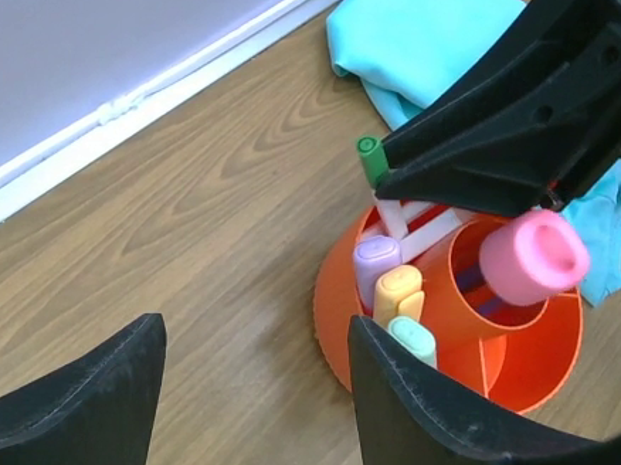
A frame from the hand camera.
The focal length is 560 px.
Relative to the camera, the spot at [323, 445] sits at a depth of 35.9 cm.
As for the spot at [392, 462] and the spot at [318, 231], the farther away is the spot at [318, 231].
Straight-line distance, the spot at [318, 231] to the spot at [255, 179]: 6.1 cm.
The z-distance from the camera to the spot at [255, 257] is 39.5 cm.
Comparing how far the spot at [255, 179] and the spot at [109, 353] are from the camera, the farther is the spot at [255, 179].
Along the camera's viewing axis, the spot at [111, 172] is 39.0 cm out.
